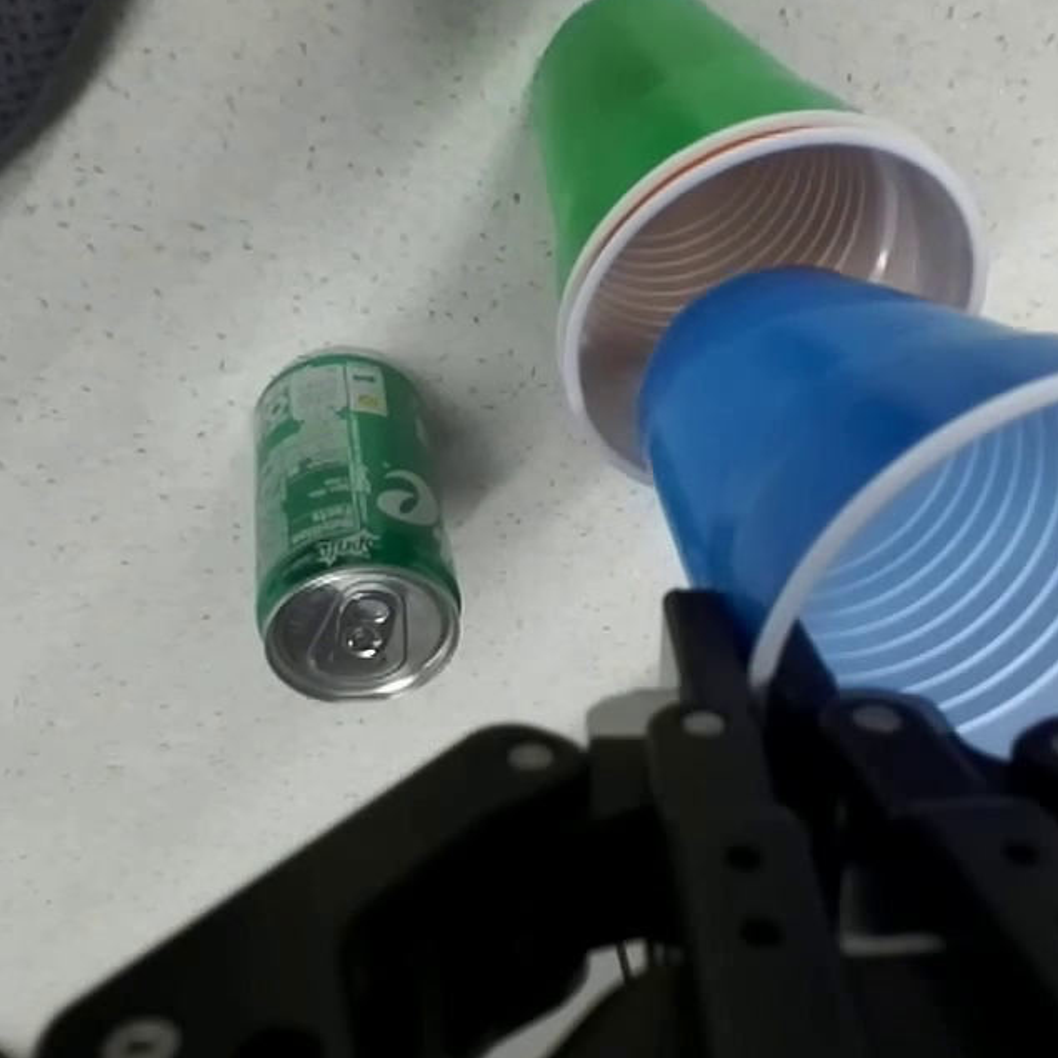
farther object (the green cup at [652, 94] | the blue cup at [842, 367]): The green cup.
